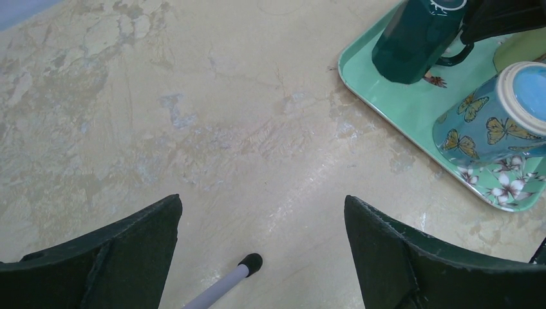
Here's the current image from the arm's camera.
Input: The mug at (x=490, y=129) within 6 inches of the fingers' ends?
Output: no
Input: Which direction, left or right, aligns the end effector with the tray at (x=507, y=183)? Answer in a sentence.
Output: I'd say right.
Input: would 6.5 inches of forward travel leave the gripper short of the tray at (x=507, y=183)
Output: no
